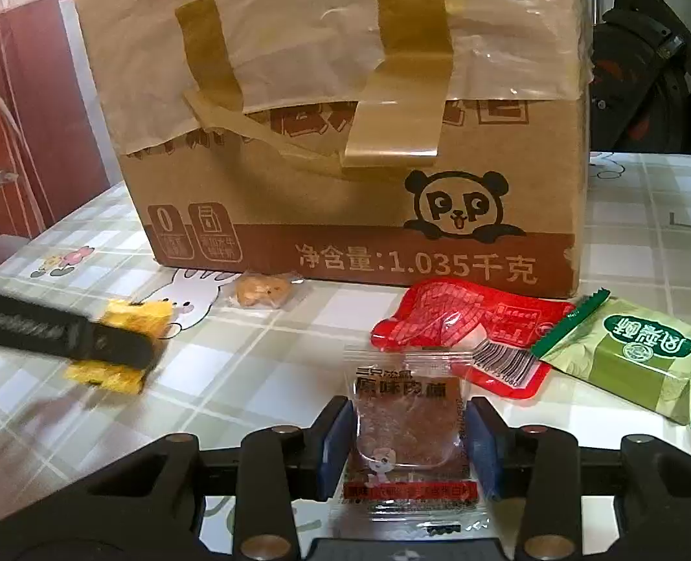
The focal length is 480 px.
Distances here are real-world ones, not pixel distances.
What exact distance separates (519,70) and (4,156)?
2.074 ft

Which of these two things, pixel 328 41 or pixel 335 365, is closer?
pixel 328 41

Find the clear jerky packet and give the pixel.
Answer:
[407,435]

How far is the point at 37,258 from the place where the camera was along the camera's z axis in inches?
17.84

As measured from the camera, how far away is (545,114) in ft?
0.537

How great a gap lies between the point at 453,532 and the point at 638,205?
24.8 cm

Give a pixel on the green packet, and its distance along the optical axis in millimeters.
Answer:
(637, 358), 145 millimeters

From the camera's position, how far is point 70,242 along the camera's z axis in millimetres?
464

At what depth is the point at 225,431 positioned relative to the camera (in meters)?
0.190

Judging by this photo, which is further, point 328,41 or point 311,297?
point 311,297

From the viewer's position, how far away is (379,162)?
14.6 centimetres

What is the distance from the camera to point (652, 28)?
0.865 m

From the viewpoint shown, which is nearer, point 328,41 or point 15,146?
point 328,41

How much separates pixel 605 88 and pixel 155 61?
1252mm

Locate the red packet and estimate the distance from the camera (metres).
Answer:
(449, 328), 0.195 metres

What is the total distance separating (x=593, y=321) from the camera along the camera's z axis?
0.169 meters

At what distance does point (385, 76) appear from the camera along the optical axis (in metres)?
0.162

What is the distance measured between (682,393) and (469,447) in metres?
0.080

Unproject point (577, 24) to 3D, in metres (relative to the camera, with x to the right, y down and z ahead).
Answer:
(0.083, -0.096, 0.145)

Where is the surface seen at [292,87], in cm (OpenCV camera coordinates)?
(-2.6, -8.7, 20.5)
